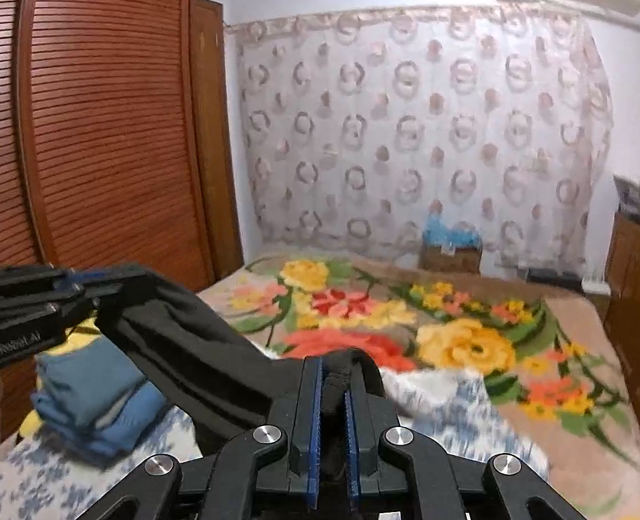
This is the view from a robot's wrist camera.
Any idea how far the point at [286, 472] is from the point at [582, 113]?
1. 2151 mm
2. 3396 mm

1

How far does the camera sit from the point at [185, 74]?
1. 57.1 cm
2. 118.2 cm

2

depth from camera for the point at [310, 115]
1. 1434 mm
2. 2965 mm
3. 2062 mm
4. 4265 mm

3

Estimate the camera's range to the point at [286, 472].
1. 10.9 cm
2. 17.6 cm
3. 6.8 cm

3

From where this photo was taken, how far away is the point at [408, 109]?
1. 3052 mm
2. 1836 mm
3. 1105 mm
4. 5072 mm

2

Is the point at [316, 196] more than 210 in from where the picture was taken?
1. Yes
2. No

2

